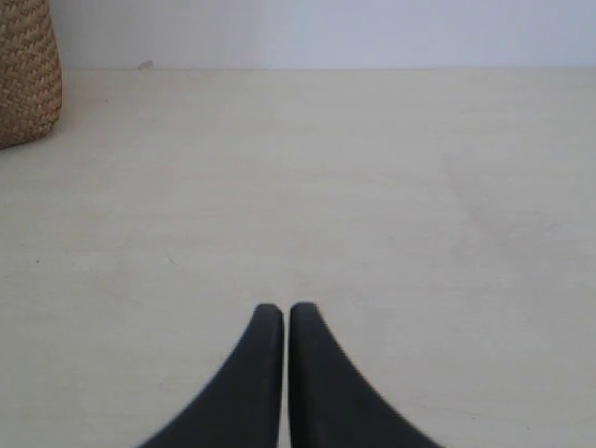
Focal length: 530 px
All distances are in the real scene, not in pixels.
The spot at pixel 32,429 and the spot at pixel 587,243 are 39 cm apart.
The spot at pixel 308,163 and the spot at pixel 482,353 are 24 cm apart.
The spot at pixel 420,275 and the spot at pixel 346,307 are 6 cm apart.
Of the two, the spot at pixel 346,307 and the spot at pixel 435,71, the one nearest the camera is the spot at pixel 346,307.
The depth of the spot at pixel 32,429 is 29 cm.
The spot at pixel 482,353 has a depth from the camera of 32 cm.
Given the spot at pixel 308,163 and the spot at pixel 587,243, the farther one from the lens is the spot at pixel 308,163.
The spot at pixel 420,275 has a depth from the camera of 37 cm.
